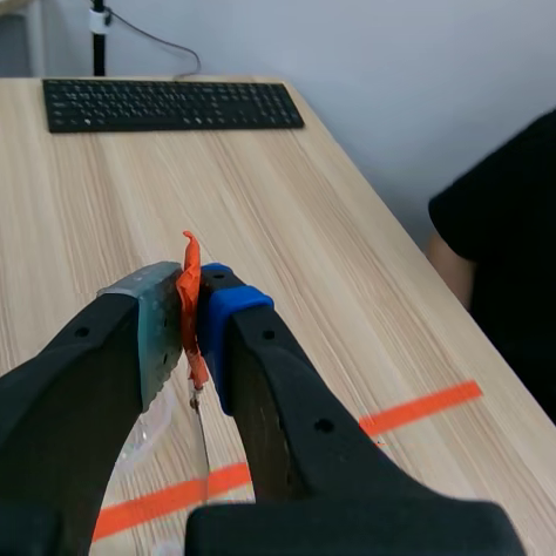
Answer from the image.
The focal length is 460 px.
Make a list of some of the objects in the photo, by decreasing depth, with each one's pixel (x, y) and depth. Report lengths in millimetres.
1. black keyboard: [73, 106]; 669 mm
2. clear plastic cup: [150, 425]; 425 mm
3. orange tape strip: [113, 519]; 374 mm

